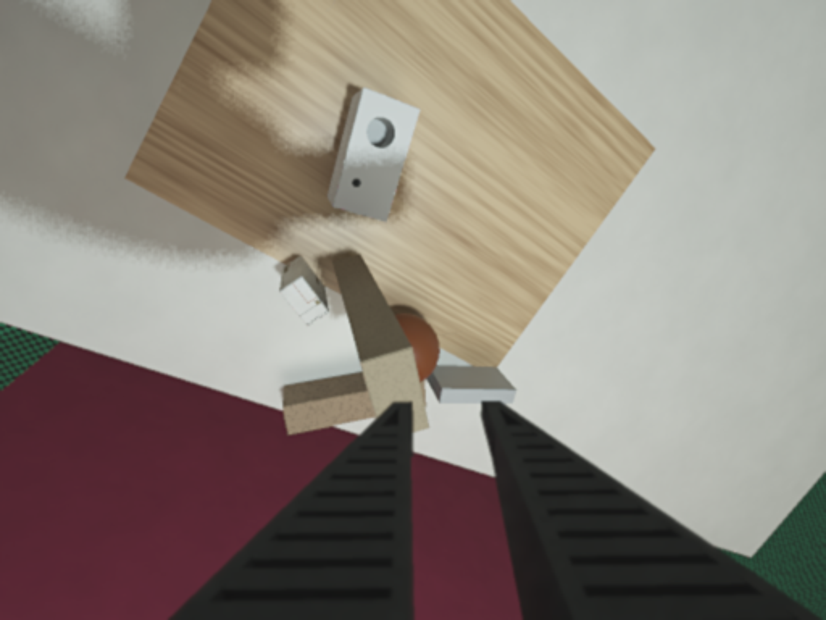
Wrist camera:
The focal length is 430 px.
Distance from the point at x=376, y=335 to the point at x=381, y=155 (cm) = 14
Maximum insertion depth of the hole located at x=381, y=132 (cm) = 3
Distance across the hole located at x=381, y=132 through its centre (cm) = 2
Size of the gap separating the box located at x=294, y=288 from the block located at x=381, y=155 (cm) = 6
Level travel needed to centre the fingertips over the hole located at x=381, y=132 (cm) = 7
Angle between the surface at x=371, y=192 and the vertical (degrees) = 90
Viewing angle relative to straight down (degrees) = 25
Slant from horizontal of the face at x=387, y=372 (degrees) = 0
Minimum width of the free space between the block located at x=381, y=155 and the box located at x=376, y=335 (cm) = 4
